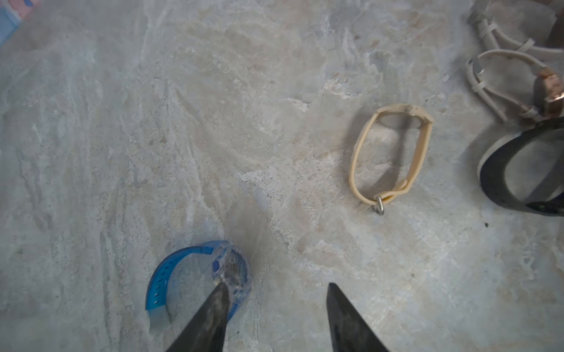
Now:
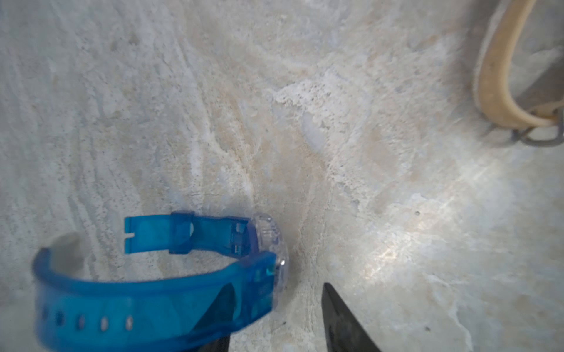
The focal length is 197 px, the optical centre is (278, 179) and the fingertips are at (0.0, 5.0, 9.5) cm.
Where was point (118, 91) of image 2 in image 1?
[149, 167]
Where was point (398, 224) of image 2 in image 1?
[312, 259]
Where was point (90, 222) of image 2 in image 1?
[112, 251]
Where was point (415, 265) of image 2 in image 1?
[324, 288]
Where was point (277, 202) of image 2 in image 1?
[239, 242]
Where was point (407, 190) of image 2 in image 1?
[316, 237]
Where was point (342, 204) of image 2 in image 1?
[278, 244]
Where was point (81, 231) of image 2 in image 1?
[104, 257]
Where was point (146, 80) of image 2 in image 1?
[166, 163]
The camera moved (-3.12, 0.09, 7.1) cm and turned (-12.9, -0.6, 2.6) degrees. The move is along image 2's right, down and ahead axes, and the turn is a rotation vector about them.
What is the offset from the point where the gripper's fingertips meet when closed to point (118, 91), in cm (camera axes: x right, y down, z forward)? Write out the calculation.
In image 1: (149, 167)
Lens distortion: small, but non-square pixels can throw off triangulation
Estimated depth ~ 11.8 cm
Right of the camera ~ -9.5 cm
Down from the camera ~ -5.0 cm
From the fingertips = (right, down, depth) - fingertips = (-9.5, -5.0, 11.8) - (0.0, 5.0, 9.5) = (-9.5, -10.0, 2.3) cm
Between the fingers? no
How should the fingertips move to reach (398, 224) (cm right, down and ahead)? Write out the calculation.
In image 1: (312, 259)
Lens distortion: small
With the camera's turn undone = (312, 259) rotated by (12.9, 0.6, -2.6) degrees = (314, 209)
Shift in x = 314 - 398 = -84 px
Pixels from centre = 314 - 278 = 36 px
Depth = (focal length * move right - pixels from centre * move ahead) / shift = (197 * (-3.12) - 36 * 7.1) / (-84) = (-614.64 - 255.6) / (-84) = -870.24 / (-84) = 10.4 cm
Right of the camera ~ 6.3 cm
Down from the camera ~ 2.2 cm
From the fingertips = (right, down, depth) - fingertips = (6.3, 2.2, 10.4) - (0.0, 5.0, 9.5) = (6.3, -2.8, 0.9) cm
Between the fingers? no
